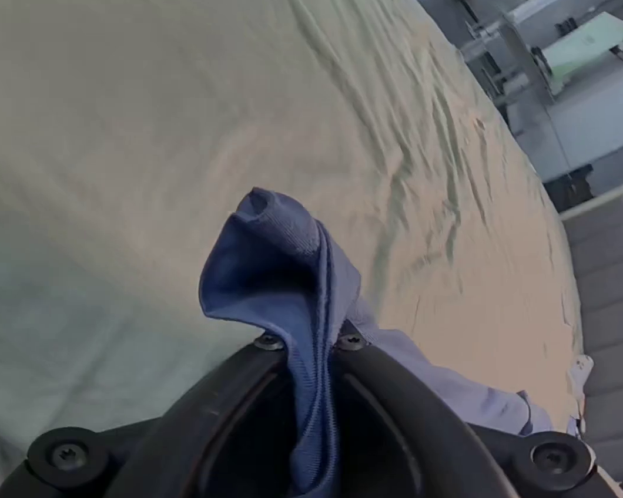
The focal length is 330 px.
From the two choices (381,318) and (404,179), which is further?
(404,179)

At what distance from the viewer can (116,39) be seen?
0.163 meters

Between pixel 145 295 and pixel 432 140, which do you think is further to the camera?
pixel 432 140

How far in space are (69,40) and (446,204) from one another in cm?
42.7

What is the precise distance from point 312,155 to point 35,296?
0.214 m

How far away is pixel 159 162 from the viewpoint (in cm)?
17.5

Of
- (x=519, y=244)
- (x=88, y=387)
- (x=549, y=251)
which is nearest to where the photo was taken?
(x=88, y=387)

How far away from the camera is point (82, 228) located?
14.2 cm

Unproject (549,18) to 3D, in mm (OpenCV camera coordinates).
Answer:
(4024, -3543, 3651)

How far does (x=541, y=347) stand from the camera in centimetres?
57.6

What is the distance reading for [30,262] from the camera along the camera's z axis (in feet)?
0.400

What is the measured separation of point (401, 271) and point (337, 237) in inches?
3.23

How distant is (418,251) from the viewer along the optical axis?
331mm

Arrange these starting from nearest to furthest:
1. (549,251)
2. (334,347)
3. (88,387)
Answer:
(334,347), (88,387), (549,251)

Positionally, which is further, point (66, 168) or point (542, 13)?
point (542, 13)

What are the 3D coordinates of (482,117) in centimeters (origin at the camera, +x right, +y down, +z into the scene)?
(44.4, -31.9, 73.7)

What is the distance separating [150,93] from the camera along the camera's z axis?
0.176m

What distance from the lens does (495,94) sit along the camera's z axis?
3577 millimetres

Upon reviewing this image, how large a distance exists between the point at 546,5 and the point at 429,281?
246.61 inches

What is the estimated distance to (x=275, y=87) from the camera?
9.84 inches

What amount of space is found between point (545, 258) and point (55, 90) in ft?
3.332

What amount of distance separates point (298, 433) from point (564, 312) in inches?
41.55

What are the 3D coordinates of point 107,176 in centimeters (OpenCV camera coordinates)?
(-10.8, -3.4, 15.4)
